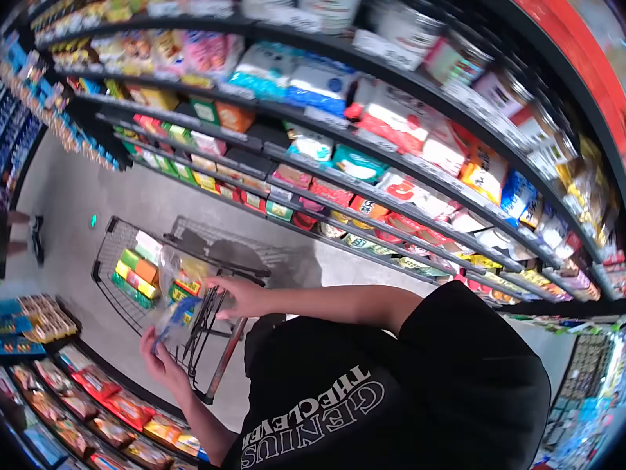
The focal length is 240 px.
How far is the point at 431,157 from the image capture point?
478 mm

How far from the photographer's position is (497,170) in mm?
451

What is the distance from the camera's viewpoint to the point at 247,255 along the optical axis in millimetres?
1502

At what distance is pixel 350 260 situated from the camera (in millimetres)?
1528

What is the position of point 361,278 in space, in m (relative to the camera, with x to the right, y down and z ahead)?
(0.315, 0.288, 1.536)

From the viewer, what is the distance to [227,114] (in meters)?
0.599

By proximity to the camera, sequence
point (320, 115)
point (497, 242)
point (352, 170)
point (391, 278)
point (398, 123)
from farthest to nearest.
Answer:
1. point (391, 278)
2. point (497, 242)
3. point (352, 170)
4. point (320, 115)
5. point (398, 123)

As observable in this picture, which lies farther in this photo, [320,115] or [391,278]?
[391,278]

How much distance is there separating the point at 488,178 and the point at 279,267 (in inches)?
48.27

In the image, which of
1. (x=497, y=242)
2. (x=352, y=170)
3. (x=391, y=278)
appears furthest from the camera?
(x=391, y=278)

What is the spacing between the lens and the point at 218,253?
1449mm

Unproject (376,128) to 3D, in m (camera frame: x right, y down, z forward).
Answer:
(0.129, -0.214, 0.440)

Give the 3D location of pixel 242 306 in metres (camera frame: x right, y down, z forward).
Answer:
(-0.145, 0.148, 0.466)

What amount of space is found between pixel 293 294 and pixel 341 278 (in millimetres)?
1100

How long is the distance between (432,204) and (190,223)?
1.424m

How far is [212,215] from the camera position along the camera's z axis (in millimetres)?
1441

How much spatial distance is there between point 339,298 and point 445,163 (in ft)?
1.251

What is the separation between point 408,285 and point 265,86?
1.665 meters

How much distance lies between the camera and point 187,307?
40.4cm

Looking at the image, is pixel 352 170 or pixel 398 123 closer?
pixel 398 123

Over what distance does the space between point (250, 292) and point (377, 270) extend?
47.72 inches

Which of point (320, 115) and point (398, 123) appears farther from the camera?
point (320, 115)

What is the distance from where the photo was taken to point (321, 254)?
1.563 meters
